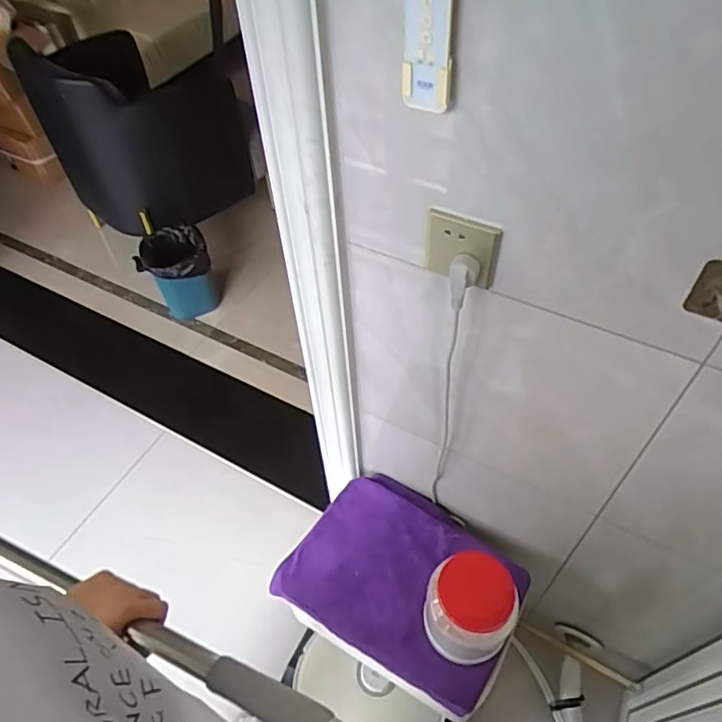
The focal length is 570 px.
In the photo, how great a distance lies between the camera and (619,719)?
48.35 inches

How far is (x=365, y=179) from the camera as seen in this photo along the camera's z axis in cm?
66.5

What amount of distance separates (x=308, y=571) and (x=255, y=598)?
0.517 metres

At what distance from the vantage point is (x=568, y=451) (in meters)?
0.855

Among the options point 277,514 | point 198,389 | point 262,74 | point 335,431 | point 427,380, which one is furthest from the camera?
point 198,389

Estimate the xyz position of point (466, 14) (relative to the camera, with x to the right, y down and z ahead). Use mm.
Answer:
(85, -280, 460)

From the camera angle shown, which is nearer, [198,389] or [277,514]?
[277,514]

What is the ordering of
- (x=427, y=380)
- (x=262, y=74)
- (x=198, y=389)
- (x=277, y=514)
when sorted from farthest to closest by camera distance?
(x=198, y=389), (x=277, y=514), (x=427, y=380), (x=262, y=74)

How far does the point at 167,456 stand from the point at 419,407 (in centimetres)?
115.0

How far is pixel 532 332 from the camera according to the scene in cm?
71.8

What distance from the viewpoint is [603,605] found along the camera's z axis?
1.250 m

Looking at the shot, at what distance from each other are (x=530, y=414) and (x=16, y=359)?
6.853ft

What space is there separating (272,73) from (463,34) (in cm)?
25.5

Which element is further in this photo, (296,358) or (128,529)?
(296,358)

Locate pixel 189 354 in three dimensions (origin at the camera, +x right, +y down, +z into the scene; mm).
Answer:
(-648, -24, 2147)

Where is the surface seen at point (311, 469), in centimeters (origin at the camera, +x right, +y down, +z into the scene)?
(-15.2, 33.0, 173.7)

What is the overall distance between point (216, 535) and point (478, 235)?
1341mm

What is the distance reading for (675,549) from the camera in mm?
894

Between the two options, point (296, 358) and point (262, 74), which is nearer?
point (262, 74)

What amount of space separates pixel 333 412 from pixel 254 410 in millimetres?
828

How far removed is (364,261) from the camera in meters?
0.793

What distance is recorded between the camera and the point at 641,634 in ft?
4.053

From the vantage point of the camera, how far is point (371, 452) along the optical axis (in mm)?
1187
